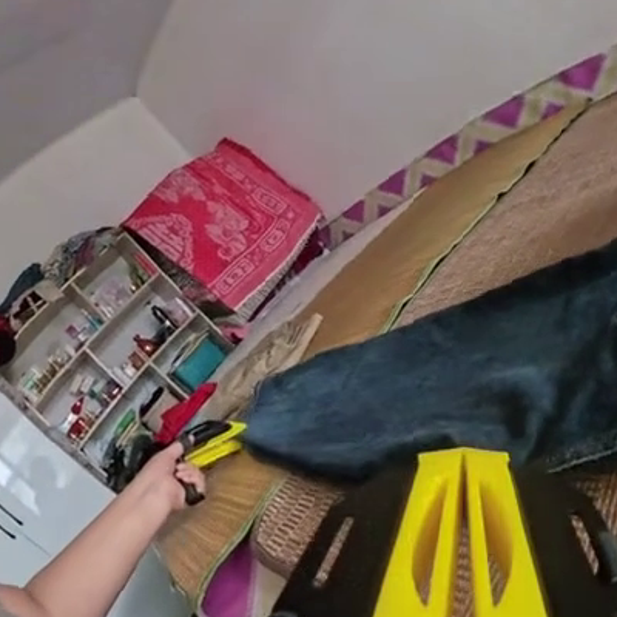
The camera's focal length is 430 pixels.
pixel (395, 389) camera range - 0.78 meters
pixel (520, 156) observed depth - 1.89 meters
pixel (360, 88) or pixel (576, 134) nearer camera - Pixel (576, 134)
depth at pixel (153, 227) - 4.18 meters
